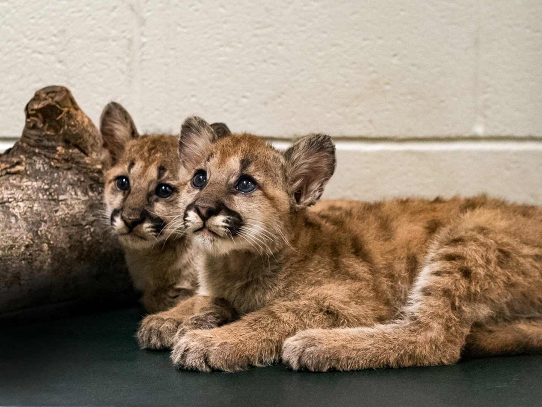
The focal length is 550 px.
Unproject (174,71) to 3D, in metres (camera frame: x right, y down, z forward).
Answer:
(-0.71, -0.97, 4.03)

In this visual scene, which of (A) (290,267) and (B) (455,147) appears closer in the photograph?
(A) (290,267)

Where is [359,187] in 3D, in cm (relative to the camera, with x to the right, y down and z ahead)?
(66, -12, 405)

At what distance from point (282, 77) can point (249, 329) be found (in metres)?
2.24

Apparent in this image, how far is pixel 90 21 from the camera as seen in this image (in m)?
4.07

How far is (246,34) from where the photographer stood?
393cm

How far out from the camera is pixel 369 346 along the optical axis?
2197 mm

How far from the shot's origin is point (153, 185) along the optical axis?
114 inches

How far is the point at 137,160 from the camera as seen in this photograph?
9.89ft

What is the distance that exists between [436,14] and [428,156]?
3.29 ft

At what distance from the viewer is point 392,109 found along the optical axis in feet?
12.9

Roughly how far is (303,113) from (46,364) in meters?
2.44

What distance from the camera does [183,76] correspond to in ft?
13.2

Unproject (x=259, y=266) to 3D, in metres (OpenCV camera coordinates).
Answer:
(-0.05, 0.29, 2.48)

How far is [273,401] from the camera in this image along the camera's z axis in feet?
6.04

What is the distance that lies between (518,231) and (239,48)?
2.37m

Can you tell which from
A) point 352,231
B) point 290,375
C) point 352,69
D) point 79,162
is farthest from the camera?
point 352,69

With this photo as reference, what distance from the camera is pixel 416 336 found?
2260 millimetres

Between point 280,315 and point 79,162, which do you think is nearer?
point 280,315

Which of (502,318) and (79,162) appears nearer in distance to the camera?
(502,318)

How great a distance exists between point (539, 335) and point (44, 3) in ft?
12.8

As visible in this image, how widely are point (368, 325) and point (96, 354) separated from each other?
122cm

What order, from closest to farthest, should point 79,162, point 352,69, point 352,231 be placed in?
point 352,231, point 79,162, point 352,69
